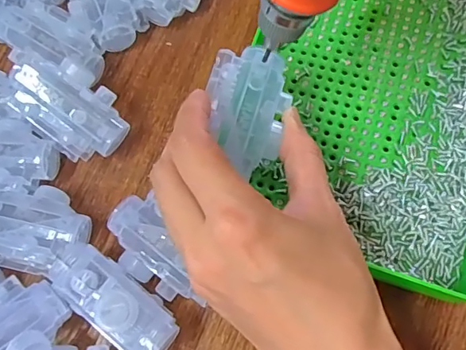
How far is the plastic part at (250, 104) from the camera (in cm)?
24.2
